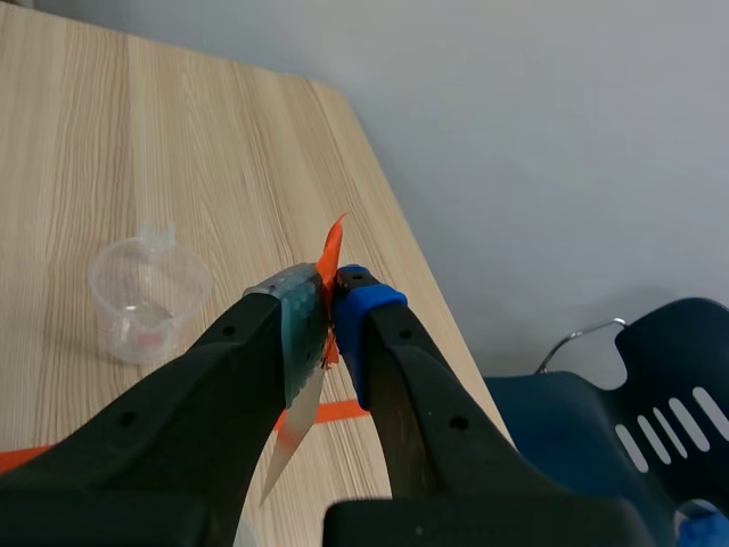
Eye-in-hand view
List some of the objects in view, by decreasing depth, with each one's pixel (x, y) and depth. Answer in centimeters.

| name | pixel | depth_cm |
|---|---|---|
| dark blue chair | [658, 441] | 104.6 |
| clear plastic cup | [145, 288] | 44.6 |

